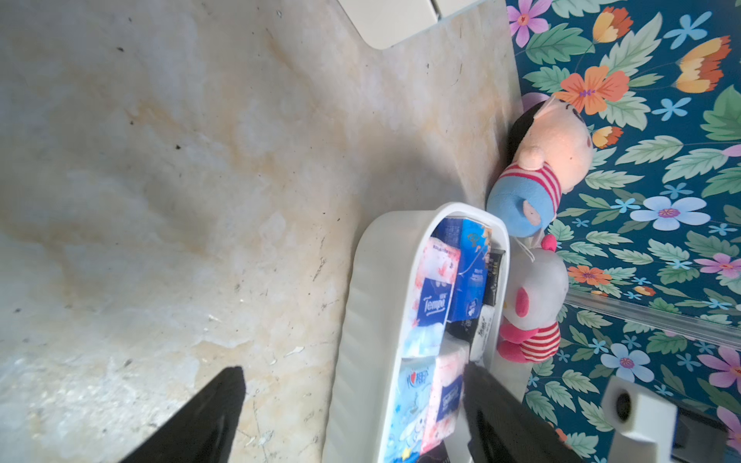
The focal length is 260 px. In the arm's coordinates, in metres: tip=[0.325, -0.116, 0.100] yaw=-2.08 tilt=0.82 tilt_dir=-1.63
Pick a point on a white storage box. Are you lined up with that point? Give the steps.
White storage box: at (366, 439)
Spot straight below the gripper: (262, 306)
Error right in the picture ≈ 0.034 m
Error up in the picture ≈ -0.068 m
Picture right, in the arm's axes = (cos(yaw), sin(yaw)) = (cos(-2.08), sin(-2.08)) = (-0.487, -0.873)
Picture up, in the arm's axes = (-sin(yaw), cos(yaw)) = (0.873, -0.487)
Move = error right × picture right + error up × picture up = 0.034 × (-0.487, -0.873) + (-0.068) × (0.873, -0.487) = (-0.076, 0.003) m
New position = tip + move = (0.325, -0.116) + (-0.076, 0.003) = (0.249, -0.113) m
Length of the move = √((-0.076)² + 0.003²) = 0.076 m
Lined up (within 0.02 m)? 0.076 ≥ 0.02, so no
